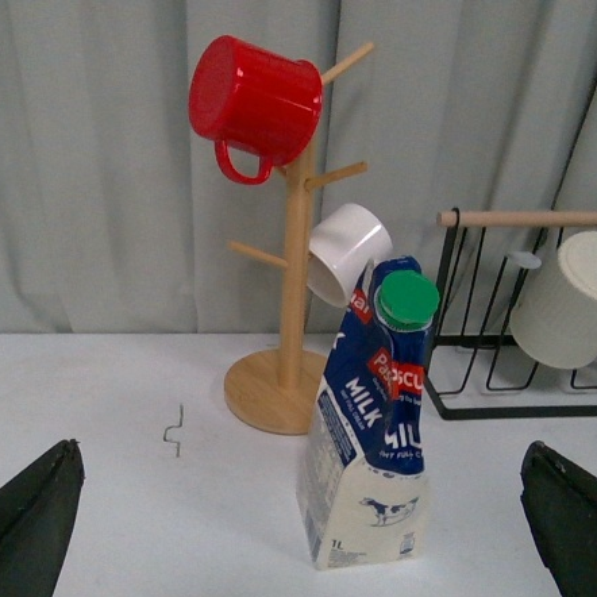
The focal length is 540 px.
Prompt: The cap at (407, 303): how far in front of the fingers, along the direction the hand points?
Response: 166 mm

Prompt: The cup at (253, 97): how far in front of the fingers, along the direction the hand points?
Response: 295 mm

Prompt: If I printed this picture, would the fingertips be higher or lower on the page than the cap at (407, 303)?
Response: lower

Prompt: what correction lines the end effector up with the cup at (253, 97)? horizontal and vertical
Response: left: 2 mm, then up: 27 mm

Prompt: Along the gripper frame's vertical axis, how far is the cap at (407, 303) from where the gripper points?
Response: down: 54 mm

